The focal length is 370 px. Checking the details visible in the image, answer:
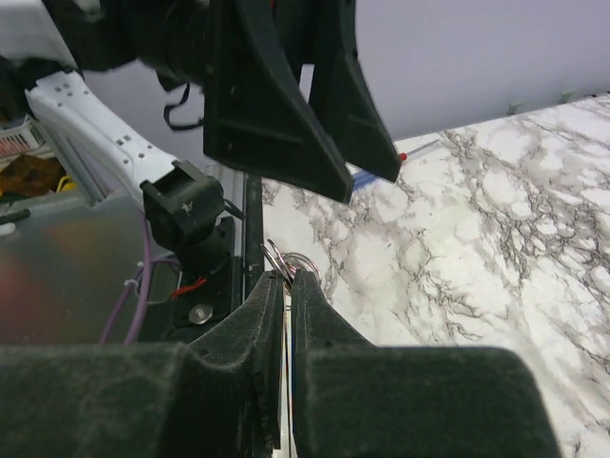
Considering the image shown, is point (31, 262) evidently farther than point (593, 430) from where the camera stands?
Yes

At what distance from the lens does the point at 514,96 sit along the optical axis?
0.727 meters

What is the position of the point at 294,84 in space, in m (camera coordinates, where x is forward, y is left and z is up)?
(0.182, 0.007, 0.072)

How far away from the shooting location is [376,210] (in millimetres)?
549

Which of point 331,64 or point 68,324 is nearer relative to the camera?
point 331,64

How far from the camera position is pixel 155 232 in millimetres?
437

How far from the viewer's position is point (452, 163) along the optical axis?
0.602m

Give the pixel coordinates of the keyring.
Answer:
(283,262)

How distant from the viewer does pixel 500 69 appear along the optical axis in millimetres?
690

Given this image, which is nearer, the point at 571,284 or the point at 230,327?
the point at 230,327

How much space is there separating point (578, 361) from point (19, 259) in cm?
79.4

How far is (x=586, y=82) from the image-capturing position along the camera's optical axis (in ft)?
2.385

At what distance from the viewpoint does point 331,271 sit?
1.558 feet

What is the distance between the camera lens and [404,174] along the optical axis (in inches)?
23.78

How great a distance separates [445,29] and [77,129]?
590 millimetres

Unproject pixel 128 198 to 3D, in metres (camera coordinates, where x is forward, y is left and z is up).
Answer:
(0.710, 0.343, 0.063)

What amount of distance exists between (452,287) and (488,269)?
1.99 inches

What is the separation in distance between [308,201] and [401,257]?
0.623 feet
